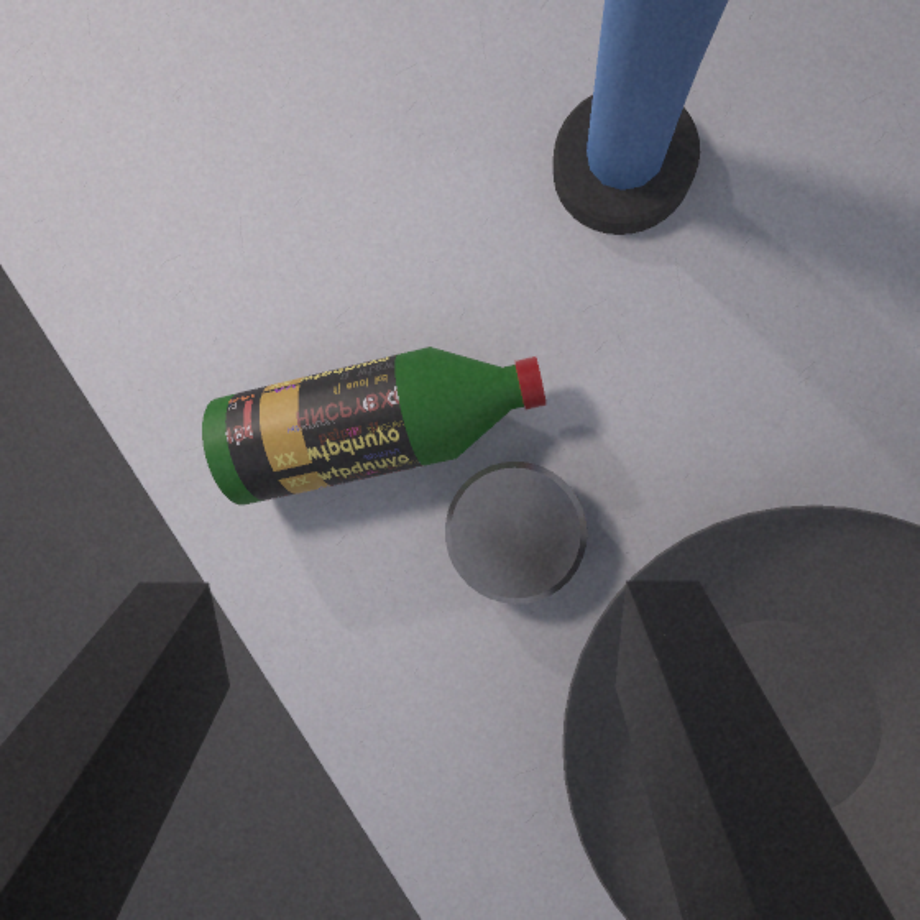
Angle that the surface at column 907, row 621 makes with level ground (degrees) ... 35
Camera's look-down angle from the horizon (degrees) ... 81
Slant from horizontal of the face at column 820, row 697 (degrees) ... 0
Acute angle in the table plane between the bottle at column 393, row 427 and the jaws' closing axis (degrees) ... 11
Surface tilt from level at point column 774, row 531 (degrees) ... 48
